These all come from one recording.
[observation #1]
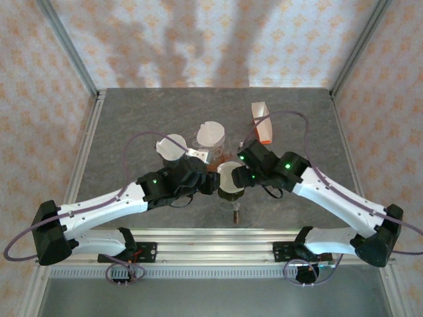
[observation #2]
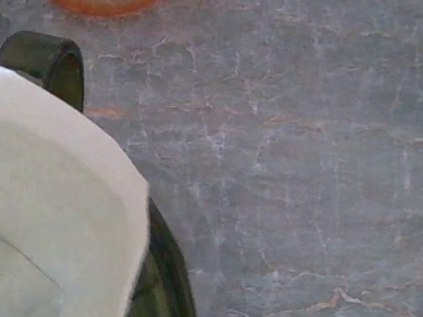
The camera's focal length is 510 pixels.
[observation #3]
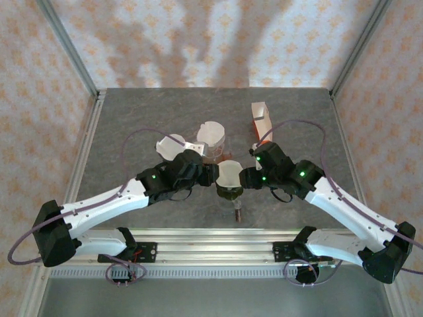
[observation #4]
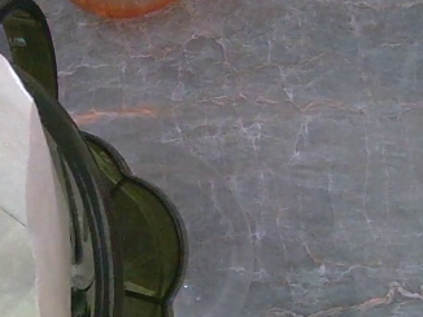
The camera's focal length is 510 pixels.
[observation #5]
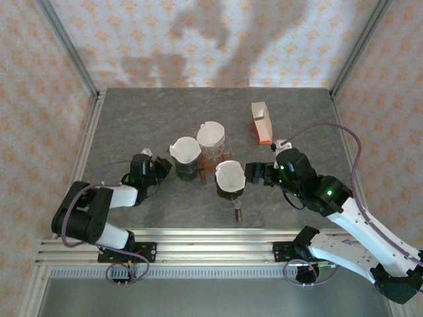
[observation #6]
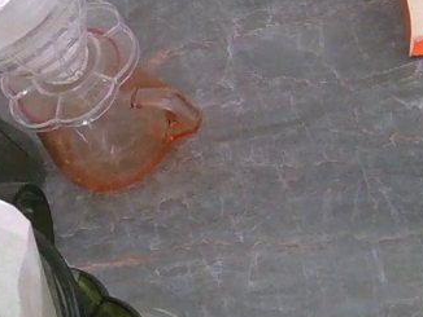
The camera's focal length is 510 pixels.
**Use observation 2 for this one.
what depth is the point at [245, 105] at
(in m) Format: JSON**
{"estimate_m": 0.285}

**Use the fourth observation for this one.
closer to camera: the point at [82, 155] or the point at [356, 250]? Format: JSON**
{"estimate": "point at [82, 155]"}

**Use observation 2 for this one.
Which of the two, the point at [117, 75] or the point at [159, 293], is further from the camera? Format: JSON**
{"estimate": "point at [117, 75]"}

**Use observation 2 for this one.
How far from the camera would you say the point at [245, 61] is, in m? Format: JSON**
{"estimate_m": 0.287}

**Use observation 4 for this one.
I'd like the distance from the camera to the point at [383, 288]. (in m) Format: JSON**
{"estimate_m": 0.254}

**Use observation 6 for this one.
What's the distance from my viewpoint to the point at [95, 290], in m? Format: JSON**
{"estimate_m": 0.233}

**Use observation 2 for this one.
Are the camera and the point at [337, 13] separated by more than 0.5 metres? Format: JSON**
{"estimate": false}

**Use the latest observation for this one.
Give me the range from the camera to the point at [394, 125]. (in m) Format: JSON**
{"estimate_m": 0.352}

